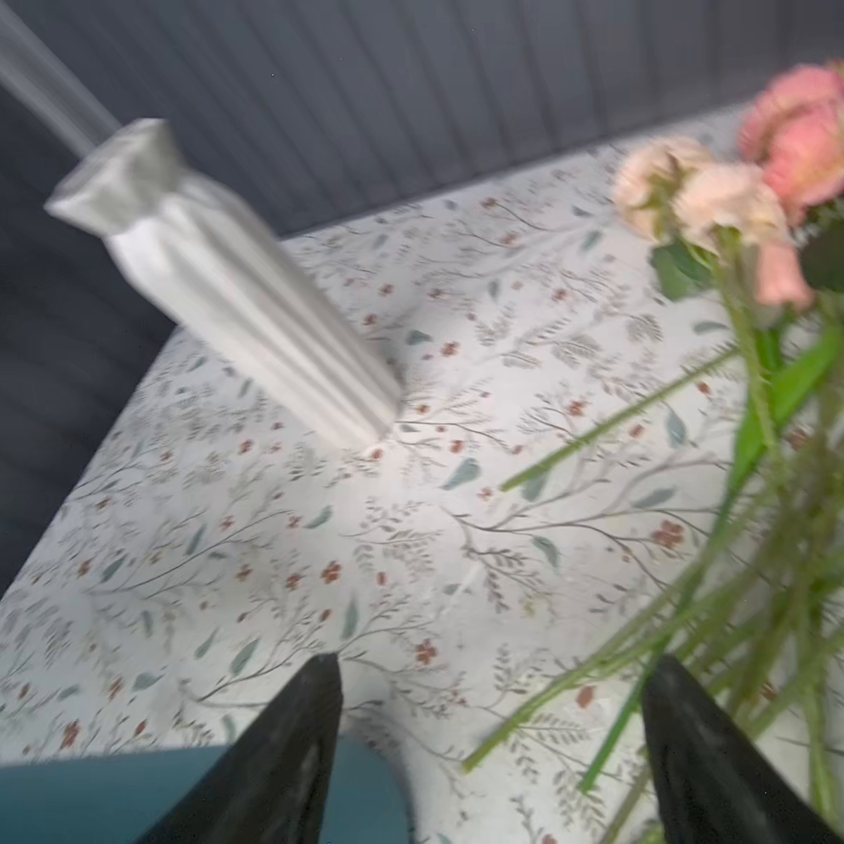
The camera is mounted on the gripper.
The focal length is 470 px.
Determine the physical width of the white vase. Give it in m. The white vase is roughly 0.074 m across.
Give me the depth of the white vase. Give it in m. The depth of the white vase is 0.271 m.
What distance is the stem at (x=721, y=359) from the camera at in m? The z-distance from the camera to the stem at (x=721, y=359) is 0.313 m.
